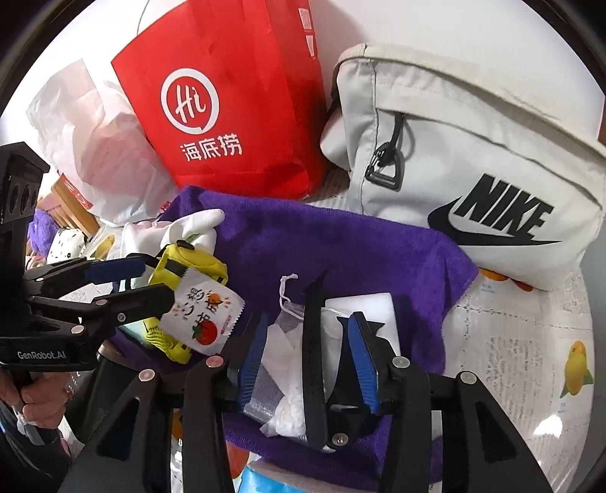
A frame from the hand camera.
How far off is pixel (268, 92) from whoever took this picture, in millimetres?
170 millimetres
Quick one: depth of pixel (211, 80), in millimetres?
162 millimetres
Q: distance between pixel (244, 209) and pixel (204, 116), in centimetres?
11.8 centimetres
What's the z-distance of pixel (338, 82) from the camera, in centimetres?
16.1 centimetres
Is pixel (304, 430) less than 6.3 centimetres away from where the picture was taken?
No
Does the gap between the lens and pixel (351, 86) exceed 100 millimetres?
Yes
